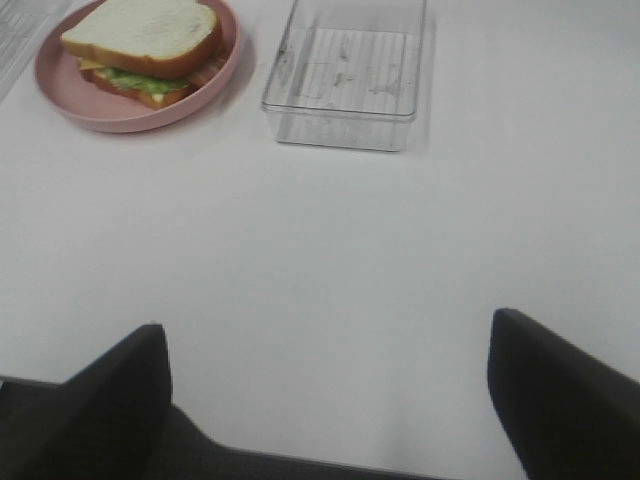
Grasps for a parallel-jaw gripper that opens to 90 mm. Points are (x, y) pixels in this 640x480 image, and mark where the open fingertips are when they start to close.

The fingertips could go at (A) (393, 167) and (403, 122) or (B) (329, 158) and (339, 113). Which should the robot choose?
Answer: B

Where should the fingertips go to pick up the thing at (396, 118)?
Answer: [[394, 110], [430, 112]]

